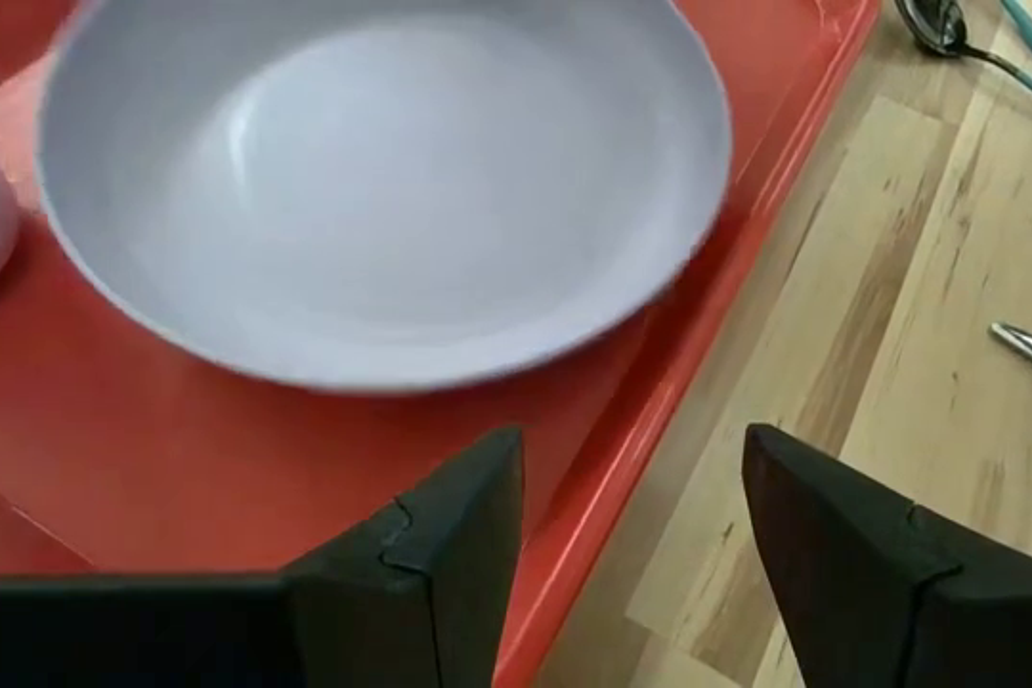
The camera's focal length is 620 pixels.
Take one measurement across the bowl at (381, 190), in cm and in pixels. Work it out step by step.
Real span: about 23.2 cm
Edge pixels: (43, 195), (721, 195)
Span in the image = 721 - 43 = 678 px
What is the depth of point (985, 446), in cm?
22.7
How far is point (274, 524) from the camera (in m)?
0.196
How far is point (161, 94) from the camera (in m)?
0.254
